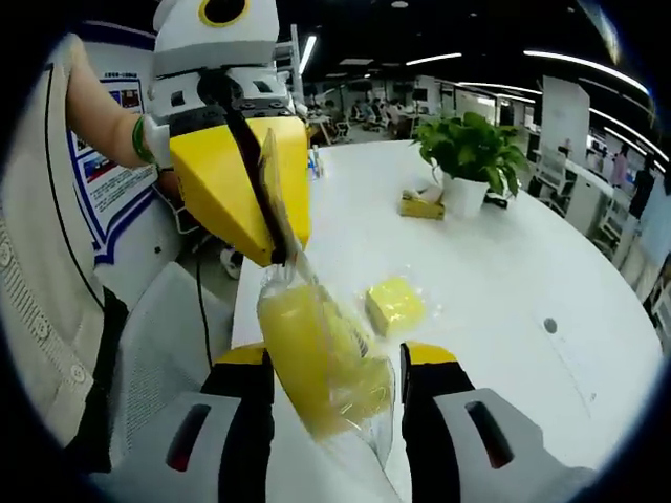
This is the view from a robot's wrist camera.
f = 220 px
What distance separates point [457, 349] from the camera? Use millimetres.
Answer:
291
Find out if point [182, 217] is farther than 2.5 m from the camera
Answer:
no
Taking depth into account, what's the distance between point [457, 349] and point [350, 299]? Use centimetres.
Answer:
21.5
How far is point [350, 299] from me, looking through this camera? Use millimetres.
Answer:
408
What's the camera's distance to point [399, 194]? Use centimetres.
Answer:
75.9
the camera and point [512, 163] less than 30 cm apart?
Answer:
no
